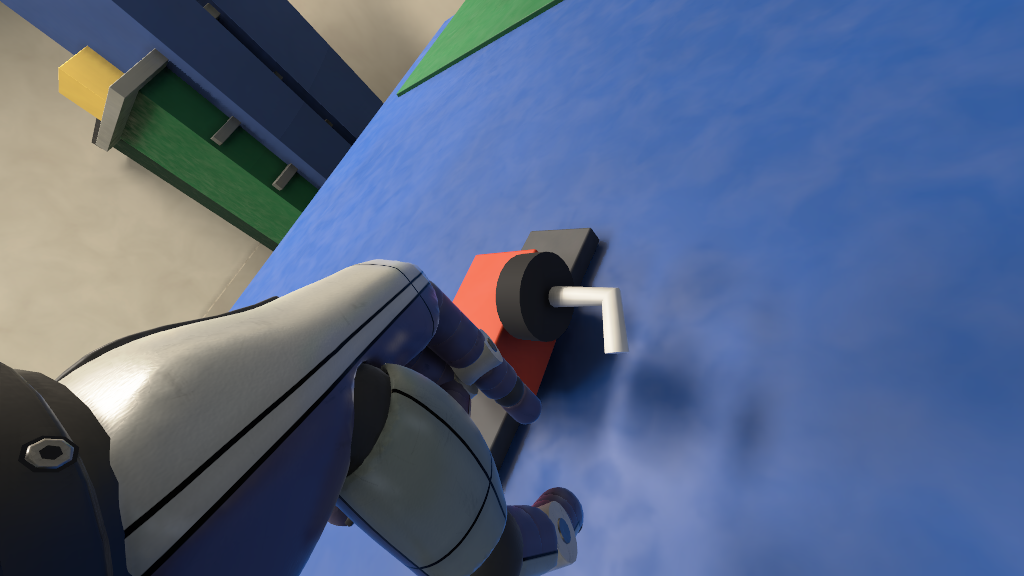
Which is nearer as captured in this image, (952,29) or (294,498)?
(294,498)

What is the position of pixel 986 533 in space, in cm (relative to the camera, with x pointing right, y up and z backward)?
(17.4, -9.0, -15.3)

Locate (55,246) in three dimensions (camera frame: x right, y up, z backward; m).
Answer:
(-3.676, 0.334, -3.371)

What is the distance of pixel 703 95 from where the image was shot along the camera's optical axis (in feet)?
1.28

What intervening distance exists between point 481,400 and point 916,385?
0.24 meters

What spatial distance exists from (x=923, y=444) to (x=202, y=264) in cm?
505.1

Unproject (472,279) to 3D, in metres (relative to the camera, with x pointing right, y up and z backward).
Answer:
(-0.029, 0.006, -0.311)

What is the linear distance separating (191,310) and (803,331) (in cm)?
498.1

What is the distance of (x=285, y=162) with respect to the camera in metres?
1.99

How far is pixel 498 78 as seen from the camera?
76.4 cm

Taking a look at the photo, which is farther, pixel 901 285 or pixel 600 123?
pixel 600 123

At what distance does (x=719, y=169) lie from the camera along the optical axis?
1.076 feet

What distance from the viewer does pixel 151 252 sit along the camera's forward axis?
3804mm

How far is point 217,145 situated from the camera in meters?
1.79

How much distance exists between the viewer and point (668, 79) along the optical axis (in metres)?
0.44

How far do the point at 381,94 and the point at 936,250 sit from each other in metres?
3.21

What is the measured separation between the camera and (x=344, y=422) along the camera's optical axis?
6.8 centimetres

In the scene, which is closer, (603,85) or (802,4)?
(802,4)

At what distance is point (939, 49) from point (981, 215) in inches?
5.66

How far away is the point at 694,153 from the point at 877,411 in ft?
0.78

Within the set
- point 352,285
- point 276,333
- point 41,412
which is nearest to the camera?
point 41,412

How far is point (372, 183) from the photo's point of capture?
861 millimetres

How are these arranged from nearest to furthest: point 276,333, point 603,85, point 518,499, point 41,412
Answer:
1. point 41,412
2. point 276,333
3. point 518,499
4. point 603,85
